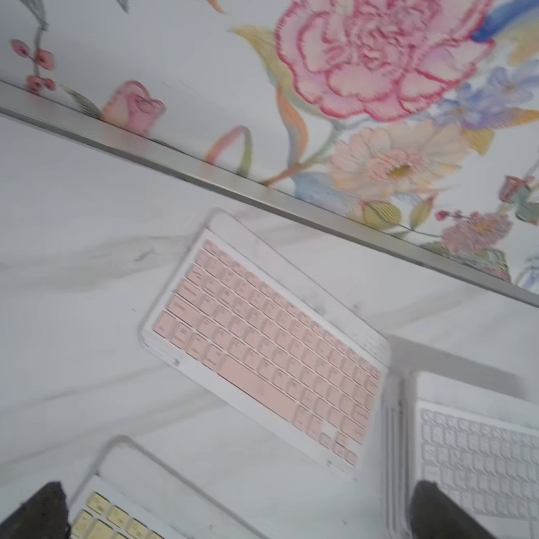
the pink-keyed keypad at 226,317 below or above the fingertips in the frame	Above
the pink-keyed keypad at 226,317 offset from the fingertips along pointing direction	22 centimetres
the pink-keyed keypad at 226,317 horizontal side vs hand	Left
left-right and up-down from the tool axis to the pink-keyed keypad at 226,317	1 centimetre to the left, then 7 centimetres down
